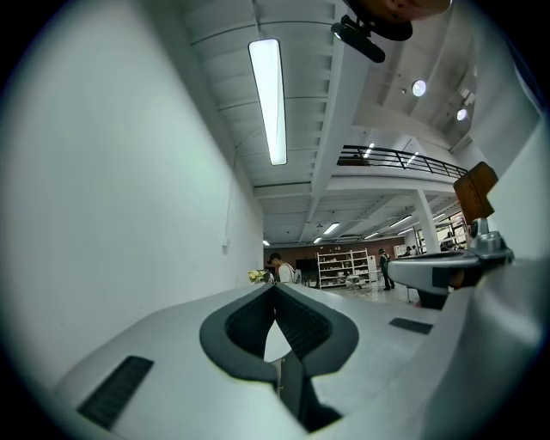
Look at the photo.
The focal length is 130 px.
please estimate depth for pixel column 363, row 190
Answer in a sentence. The camera is 212.5 centimeters from pixel column 363, row 190.
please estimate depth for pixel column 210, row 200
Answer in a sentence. The camera is 98.7 centimeters from pixel column 210, row 200.
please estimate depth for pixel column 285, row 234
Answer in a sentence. The camera is 471.0 centimeters from pixel column 285, row 234.
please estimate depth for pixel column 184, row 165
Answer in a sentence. The camera is 67.6 centimeters from pixel column 184, row 165.
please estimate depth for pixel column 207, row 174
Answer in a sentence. The camera is 94.1 centimeters from pixel column 207, row 174.
